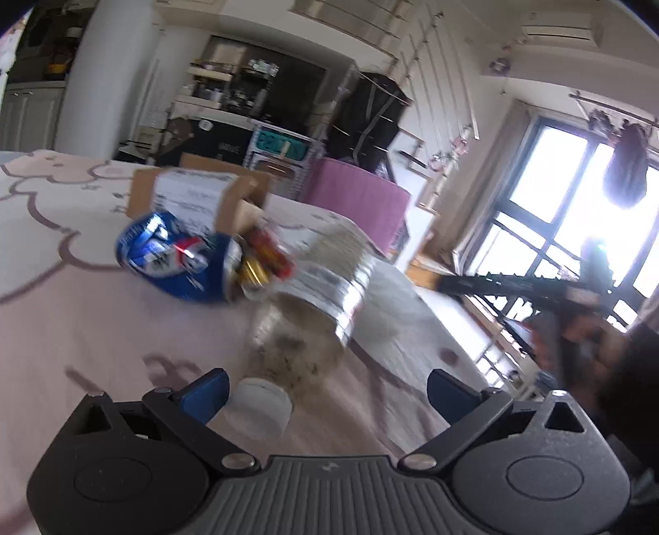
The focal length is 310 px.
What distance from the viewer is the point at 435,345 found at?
1.051 feet

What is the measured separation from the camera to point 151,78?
1502 mm

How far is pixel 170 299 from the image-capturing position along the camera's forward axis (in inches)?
8.71

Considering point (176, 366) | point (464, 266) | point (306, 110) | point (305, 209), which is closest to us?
point (176, 366)

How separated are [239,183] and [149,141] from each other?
2239 mm

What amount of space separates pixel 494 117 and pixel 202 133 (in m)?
2.701

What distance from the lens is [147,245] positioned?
0.197 meters

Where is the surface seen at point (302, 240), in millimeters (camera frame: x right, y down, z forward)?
(-38, -86, 438)

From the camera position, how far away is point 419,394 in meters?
0.242

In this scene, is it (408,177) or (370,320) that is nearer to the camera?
(370,320)

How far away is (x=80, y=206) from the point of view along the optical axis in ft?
0.895

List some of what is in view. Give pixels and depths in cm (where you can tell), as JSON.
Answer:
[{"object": "blue can", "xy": [177, 259], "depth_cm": 20.1}, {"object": "tabletop", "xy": [62, 312]}]

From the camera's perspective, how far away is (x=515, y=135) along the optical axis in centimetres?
232.7

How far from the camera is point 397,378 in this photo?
0.823ft

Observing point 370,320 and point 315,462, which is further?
point 370,320

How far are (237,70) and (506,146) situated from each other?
2532mm

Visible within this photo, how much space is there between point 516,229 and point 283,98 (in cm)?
236.5

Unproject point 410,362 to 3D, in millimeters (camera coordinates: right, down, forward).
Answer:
(77, 59, 279)
